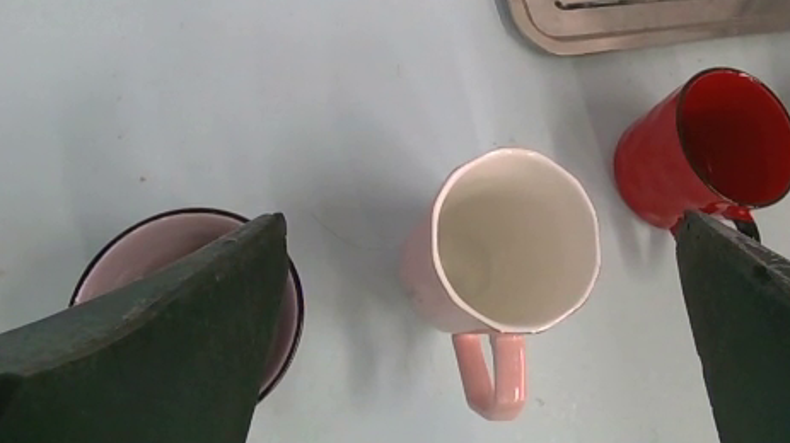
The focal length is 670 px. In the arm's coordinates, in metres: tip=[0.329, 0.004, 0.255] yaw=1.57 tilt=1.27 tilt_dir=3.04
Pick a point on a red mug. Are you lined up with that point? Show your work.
Red mug: pixel (714, 149)
Spot straight below the gripper: (352, 338)
Gap right in the picture ≈ 0.237 m
Gap up in the picture ≈ 0.131 m
Picture right, in the arm's axes = (cos(yaw), sin(yaw)) = (cos(1.57), sin(1.57)) = (0.001, 1.000)
Picture up, in the arm's axes = (-sin(yaw), cos(yaw)) = (-1.000, 0.001)
Move = gap right · picture right + gap up · picture up = 0.237 · (0.001, 1.000) + 0.131 · (-1.000, 0.001) = (-0.131, 0.237) m
Goal = tip + move = (0.329, 0.004) + (-0.131, 0.237) = (0.198, 0.241) m
Length of the move = √((-0.131)² + 0.237²) = 0.271 m
Lined up (within 0.02 m)? 0.271 ≥ 0.02, so no
